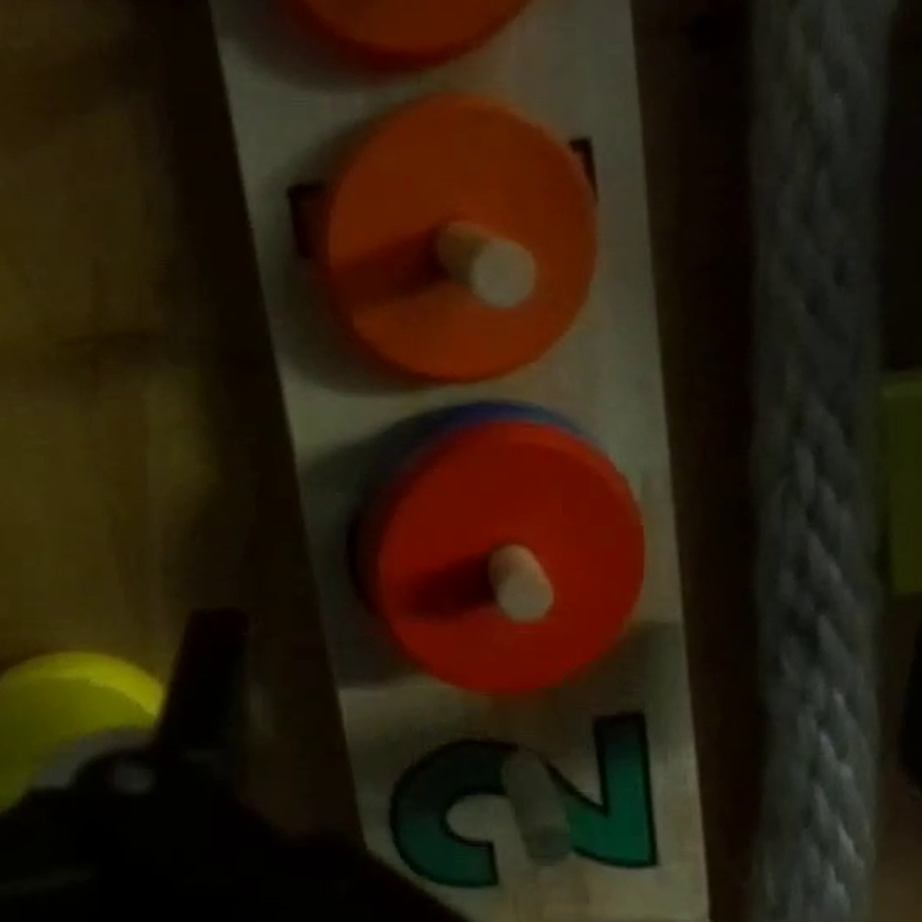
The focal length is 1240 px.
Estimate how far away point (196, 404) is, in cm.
18.3
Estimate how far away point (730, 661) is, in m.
0.197
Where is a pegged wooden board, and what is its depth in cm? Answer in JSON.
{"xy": [343, 404], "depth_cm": 17.4}
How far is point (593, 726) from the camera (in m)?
0.191
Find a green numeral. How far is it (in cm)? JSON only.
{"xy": [421, 823], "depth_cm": 19.6}
